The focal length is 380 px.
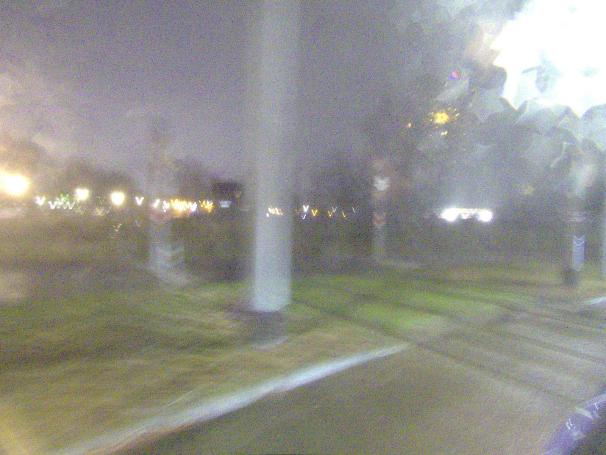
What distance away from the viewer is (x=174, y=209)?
944cm

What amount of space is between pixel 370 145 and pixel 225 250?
918cm

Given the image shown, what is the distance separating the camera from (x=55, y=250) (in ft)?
39.4

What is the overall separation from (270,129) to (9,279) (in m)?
6.92

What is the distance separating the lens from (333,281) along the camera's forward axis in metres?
8.97

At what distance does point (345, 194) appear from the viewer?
48.3 metres

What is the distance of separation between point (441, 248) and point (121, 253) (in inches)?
528

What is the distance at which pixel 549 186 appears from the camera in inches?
1008

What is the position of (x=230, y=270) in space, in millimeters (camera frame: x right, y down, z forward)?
(-1992, 1121, 10232)

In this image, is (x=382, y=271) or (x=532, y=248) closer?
(x=382, y=271)

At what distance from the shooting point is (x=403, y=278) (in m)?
9.81

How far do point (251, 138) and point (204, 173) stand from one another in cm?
4950

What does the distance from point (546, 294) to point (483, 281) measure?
1.53 m

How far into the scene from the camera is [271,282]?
8439 millimetres

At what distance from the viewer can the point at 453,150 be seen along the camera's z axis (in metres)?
20.9

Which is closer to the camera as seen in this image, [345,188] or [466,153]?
[466,153]

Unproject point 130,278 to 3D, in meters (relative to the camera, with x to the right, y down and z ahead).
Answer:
(-3.80, 1.08, 8.15)

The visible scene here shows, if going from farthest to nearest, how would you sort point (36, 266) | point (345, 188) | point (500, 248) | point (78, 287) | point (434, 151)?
1. point (345, 188)
2. point (434, 151)
3. point (500, 248)
4. point (36, 266)
5. point (78, 287)

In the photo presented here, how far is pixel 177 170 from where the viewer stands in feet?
31.1

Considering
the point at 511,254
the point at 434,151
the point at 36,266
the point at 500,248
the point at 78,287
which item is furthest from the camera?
the point at 434,151

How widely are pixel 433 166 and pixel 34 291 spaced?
17.5 meters

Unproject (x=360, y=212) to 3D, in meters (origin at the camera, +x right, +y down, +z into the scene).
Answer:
(7.78, -1.99, 51.16)

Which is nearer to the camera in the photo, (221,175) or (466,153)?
(466,153)
